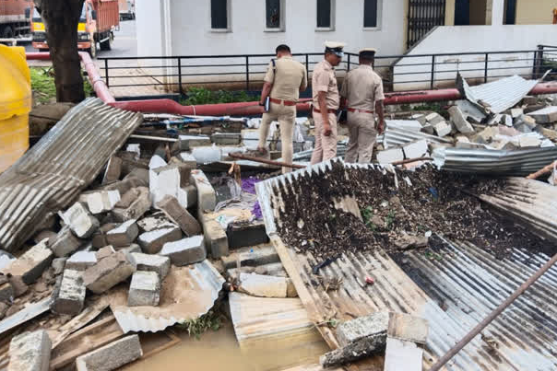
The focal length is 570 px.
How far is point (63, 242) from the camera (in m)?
5.457
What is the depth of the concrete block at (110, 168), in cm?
668.4
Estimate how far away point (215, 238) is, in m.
5.668
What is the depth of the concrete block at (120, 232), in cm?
552.0
